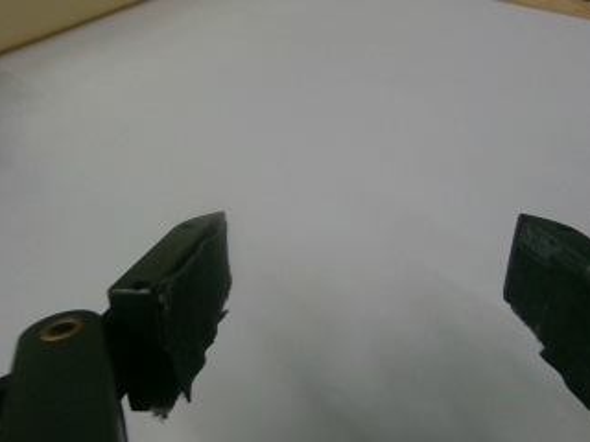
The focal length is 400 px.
<question>What's the distance between the spot at (329, 162) and the spot at (498, 192)? (in centimeters)</question>
<answer>9.7 centimetres.</answer>
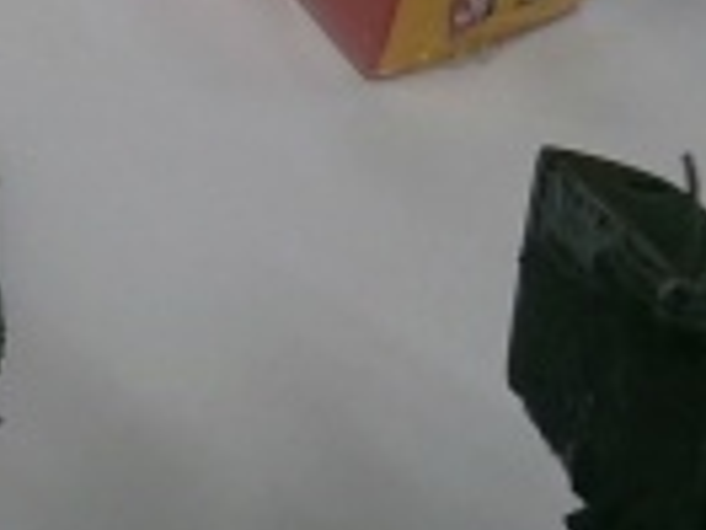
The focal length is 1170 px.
<question>What's the distance between the spot at (516, 243) and the spot at (671, 243)? (in centimeters)</question>
<answer>12.2 centimetres.</answer>
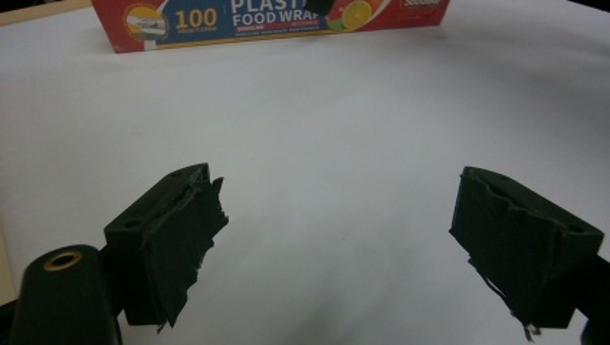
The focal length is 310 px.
<question>What's the distance between the spot at (363, 249) and the spot at (497, 168)? (in centimeters)</question>
<answer>11.7 centimetres.</answer>
